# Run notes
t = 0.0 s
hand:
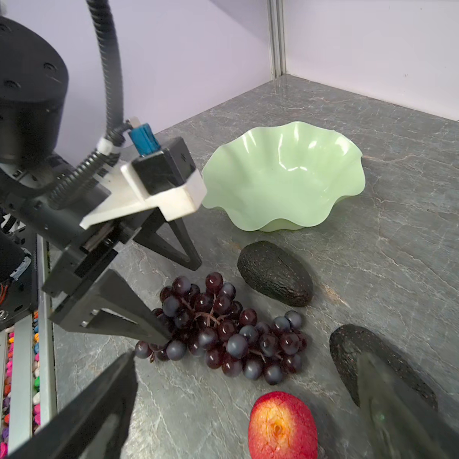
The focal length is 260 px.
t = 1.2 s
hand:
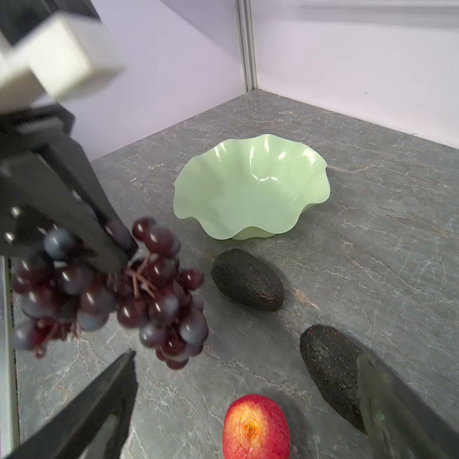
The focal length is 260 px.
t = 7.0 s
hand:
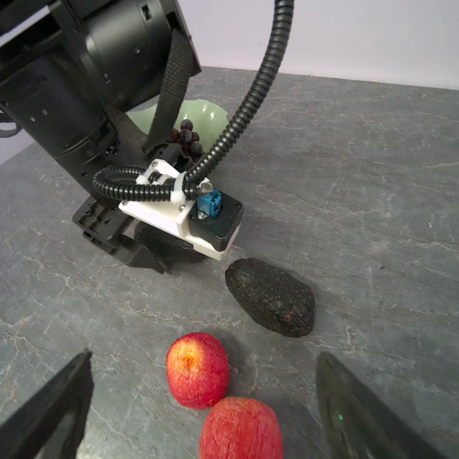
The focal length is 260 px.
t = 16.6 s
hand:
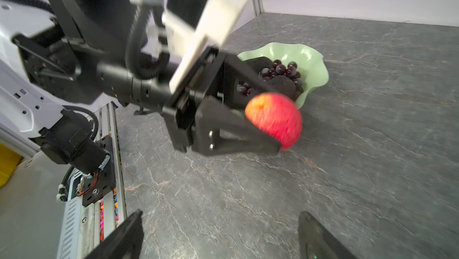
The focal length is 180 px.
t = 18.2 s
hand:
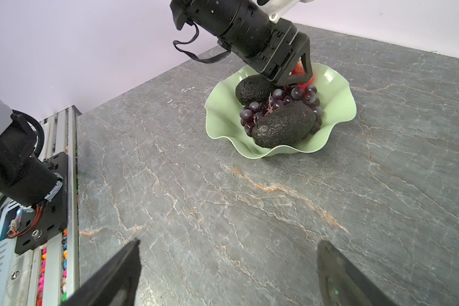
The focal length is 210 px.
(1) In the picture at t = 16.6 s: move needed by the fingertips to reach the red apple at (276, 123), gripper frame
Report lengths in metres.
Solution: Right 0.053 m; up 0.013 m; forward 0.078 m.
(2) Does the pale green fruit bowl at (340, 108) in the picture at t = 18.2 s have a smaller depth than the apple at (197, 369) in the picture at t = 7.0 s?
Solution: Nope.
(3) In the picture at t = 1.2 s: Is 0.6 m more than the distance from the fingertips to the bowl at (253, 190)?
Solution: Yep.
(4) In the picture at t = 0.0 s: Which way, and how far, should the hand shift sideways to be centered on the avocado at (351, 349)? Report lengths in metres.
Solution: Right 0.089 m.
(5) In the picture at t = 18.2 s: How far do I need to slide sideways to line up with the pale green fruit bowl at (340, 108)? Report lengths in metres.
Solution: Right 0.165 m.
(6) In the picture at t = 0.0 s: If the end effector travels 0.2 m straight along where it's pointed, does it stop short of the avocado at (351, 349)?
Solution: Nope.
